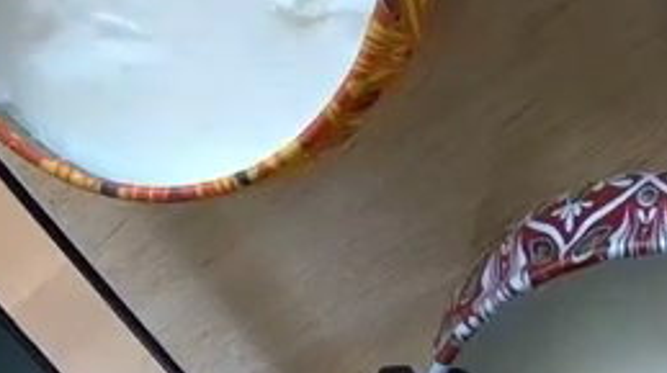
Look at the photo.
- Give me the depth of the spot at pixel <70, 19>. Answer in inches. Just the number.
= 3.8
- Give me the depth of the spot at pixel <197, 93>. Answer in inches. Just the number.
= 3.7
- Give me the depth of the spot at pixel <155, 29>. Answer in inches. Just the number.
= 3.7
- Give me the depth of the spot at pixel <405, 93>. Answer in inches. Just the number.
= 4.8
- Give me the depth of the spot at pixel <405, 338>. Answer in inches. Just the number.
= 5.2
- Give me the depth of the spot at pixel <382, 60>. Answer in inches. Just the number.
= 3.6
